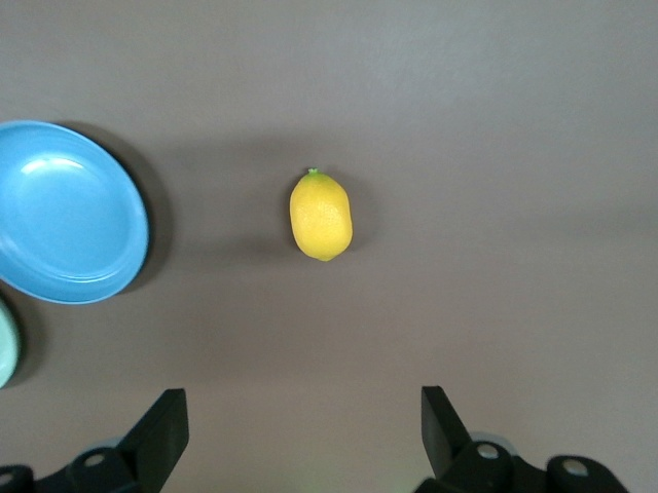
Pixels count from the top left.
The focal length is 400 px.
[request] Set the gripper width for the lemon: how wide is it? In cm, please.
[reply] 5.5 cm
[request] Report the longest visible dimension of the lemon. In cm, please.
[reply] 9.3 cm
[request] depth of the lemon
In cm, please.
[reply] 37.3 cm
